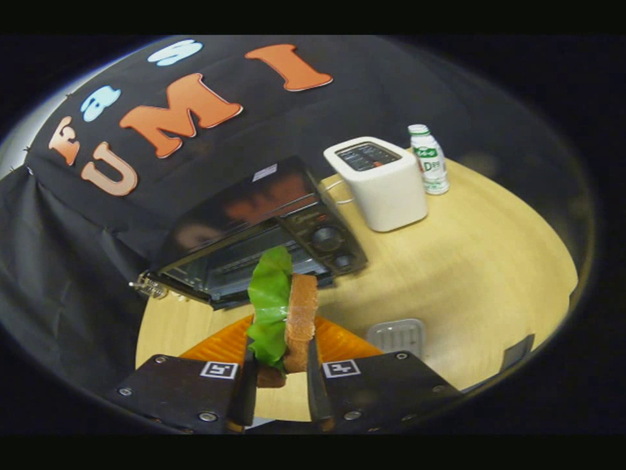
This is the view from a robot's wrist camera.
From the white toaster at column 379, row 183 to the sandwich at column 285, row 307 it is 27.9 cm.
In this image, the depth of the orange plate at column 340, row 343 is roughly 9.6 cm.
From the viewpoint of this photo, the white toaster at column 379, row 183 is 31.9 cm away.
